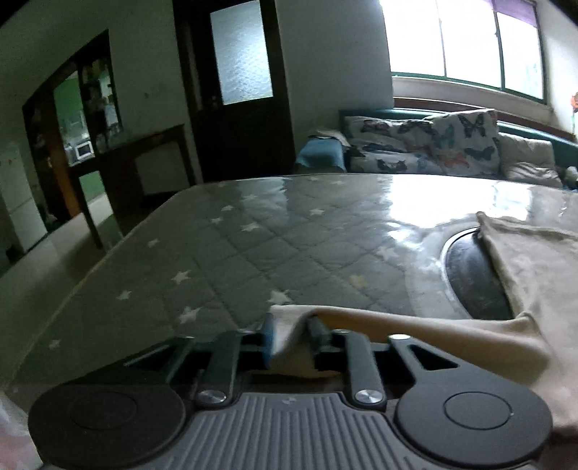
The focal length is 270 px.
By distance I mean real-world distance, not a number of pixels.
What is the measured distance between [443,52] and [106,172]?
377.7 centimetres

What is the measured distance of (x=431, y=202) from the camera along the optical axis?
1.273ft

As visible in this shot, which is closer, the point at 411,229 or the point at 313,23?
the point at 411,229

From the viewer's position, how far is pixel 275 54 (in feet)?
5.327

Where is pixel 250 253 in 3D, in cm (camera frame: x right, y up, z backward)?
(-4.8, 0.1, -32.0)

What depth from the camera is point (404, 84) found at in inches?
77.92

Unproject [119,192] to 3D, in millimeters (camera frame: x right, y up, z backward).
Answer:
(-1899, 679, -2487)

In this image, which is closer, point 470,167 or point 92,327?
point 92,327

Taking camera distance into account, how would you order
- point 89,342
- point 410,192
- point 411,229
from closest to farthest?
point 89,342
point 411,229
point 410,192

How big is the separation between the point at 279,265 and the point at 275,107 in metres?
2.012

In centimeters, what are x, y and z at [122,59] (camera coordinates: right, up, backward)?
(-162.9, 188.2, -168.4)

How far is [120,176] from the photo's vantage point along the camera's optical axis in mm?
2367

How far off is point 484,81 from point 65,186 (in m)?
5.365

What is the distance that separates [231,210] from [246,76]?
7.439 ft

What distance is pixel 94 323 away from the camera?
0.780 ft

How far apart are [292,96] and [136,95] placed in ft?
4.927

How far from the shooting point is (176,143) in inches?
82.98

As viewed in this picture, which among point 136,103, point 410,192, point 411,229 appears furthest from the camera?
point 136,103

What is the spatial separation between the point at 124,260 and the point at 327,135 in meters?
1.472

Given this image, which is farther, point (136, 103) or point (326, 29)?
point (136, 103)

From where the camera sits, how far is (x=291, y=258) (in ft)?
0.990

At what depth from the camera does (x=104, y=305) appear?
264 mm

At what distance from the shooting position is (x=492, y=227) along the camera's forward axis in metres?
0.296
